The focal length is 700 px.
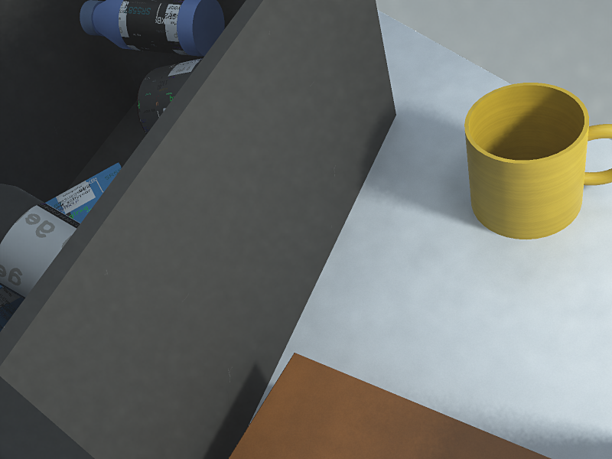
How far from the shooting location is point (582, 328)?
18.46 inches

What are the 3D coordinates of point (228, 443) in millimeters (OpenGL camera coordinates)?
(-51, -140, -458)

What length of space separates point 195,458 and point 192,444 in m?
0.01

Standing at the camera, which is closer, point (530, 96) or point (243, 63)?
point (243, 63)

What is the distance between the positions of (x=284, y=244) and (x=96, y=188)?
152 millimetres

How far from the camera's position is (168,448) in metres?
0.40

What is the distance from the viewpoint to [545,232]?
0.52 metres

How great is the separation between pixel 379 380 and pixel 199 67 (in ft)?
0.79

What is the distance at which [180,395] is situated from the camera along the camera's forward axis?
1.306ft

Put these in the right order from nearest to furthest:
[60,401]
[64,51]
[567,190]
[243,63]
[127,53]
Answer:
1. [60,401]
2. [243,63]
3. [567,190]
4. [64,51]
5. [127,53]

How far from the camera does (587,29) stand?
1.92m

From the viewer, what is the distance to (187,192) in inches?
14.61

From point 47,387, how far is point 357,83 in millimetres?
347

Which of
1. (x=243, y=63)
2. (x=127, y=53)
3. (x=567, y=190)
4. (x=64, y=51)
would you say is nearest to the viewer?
(x=243, y=63)

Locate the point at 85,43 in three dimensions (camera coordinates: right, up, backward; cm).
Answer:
(-21.3, 18.0, -67.8)

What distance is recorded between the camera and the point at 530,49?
1920 mm

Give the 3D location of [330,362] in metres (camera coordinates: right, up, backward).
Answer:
(0.018, -0.094, -0.497)

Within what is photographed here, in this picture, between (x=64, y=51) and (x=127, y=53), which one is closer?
(x=64, y=51)

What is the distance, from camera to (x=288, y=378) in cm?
43.9

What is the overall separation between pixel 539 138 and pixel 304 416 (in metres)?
0.29

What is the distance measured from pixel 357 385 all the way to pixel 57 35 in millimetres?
437

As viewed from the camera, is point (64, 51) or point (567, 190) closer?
point (567, 190)

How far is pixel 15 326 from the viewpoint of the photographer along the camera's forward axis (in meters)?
0.29
